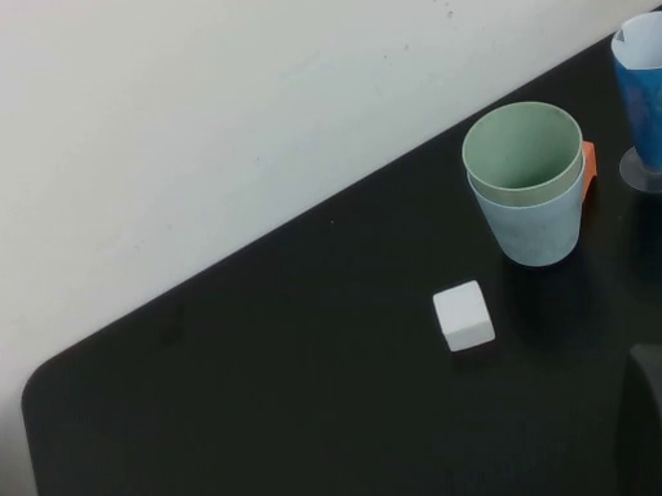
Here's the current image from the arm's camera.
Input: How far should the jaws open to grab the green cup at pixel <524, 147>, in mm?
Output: about 79 mm
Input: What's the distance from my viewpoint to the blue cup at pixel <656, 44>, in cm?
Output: about 54.7 cm
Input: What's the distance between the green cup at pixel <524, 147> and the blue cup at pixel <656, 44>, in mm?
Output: about 113 mm
